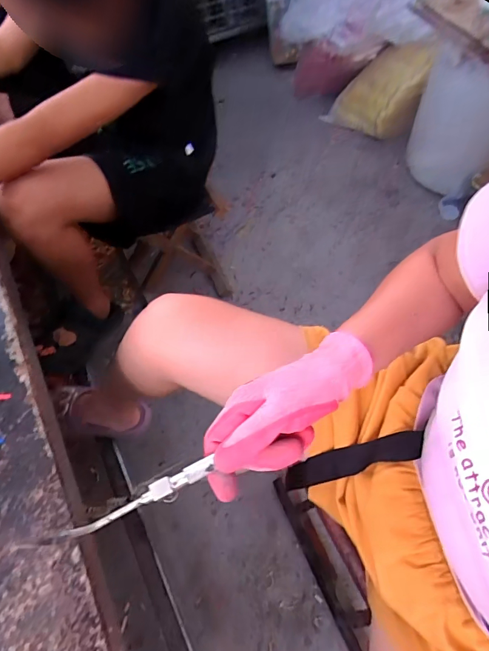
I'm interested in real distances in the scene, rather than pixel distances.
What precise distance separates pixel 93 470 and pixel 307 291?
0.700 metres

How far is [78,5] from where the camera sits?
0.843m

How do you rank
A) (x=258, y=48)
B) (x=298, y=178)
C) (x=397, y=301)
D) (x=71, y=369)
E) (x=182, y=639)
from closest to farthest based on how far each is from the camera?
(x=397, y=301), (x=182, y=639), (x=71, y=369), (x=298, y=178), (x=258, y=48)

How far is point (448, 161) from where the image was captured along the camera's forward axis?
121.9 centimetres

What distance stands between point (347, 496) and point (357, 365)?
196 mm

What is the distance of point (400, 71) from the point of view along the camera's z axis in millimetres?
1250

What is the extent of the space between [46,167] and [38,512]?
1.632 ft

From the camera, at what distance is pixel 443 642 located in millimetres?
357

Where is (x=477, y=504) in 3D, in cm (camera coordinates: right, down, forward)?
(13.6, 10.4, 24.5)

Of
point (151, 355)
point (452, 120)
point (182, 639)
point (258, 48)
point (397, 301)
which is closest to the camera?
point (397, 301)

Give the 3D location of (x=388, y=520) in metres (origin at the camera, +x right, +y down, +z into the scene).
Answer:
(0.134, 0.182, 0.391)

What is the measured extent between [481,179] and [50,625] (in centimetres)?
139.5

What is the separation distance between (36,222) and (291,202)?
2.827 feet

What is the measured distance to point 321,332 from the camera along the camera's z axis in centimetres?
52.3

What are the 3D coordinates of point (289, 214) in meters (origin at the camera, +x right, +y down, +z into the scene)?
(0.138, -0.342, 1.298)

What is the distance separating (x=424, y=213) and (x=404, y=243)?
136 millimetres

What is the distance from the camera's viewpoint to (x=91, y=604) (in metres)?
0.364

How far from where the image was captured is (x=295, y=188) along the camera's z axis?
53.62 inches

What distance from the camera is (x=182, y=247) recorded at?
1072mm

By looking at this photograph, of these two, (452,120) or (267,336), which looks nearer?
(267,336)

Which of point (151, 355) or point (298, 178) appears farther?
point (298, 178)

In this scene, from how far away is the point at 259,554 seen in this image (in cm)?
86.7

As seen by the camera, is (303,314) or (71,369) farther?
(303,314)
